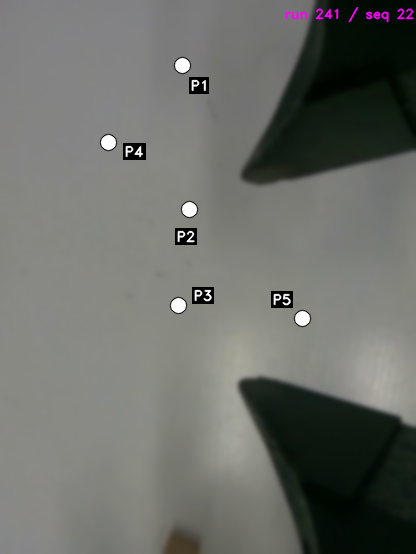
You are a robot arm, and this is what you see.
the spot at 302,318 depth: 0.281 m.
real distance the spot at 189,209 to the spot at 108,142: 0.099 m.
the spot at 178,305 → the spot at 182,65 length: 0.207 m.
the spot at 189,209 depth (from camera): 0.297 m.
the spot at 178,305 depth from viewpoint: 0.306 m.
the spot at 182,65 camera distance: 0.288 m.
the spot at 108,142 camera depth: 0.309 m.
